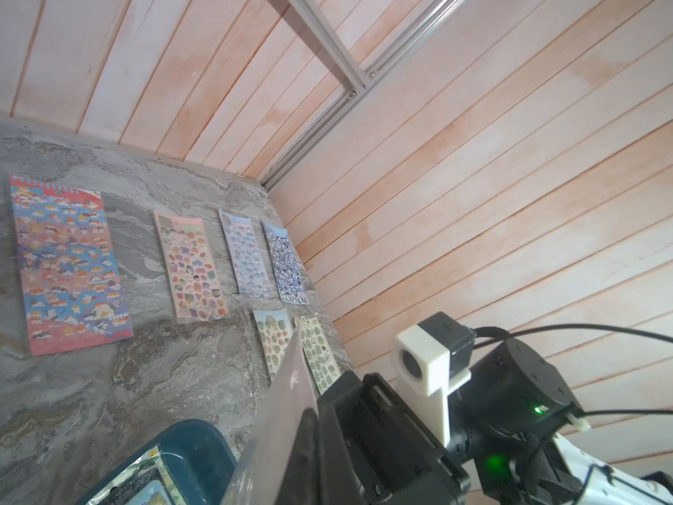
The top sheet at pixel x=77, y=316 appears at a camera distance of 32.9 centimeters.
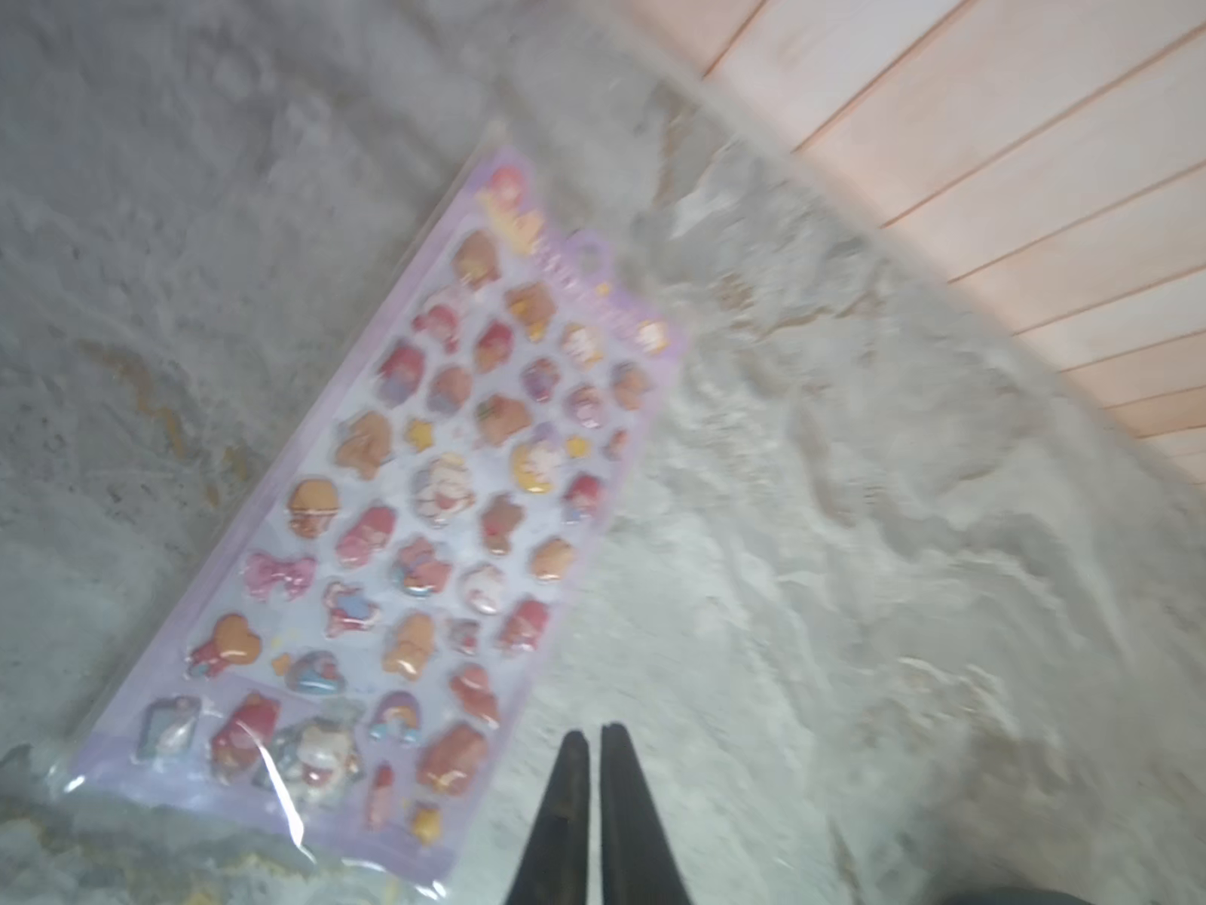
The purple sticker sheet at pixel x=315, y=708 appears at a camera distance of 13.7 centimeters.
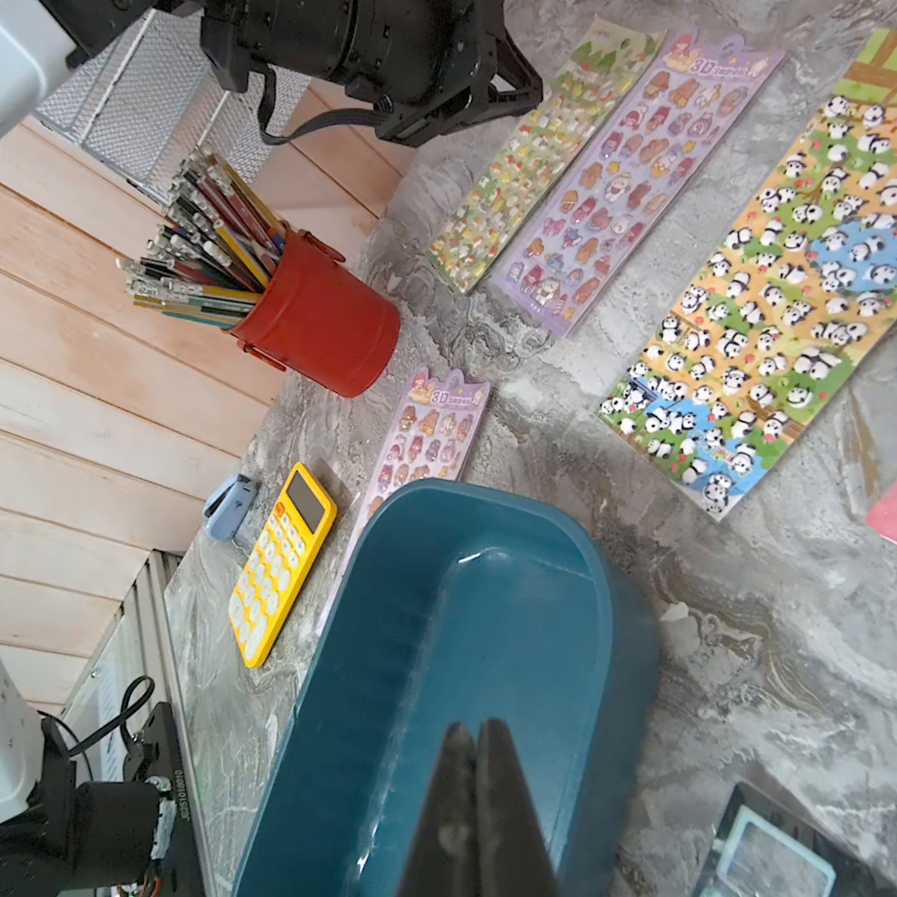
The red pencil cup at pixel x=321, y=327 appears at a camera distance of 45.8 centimeters.
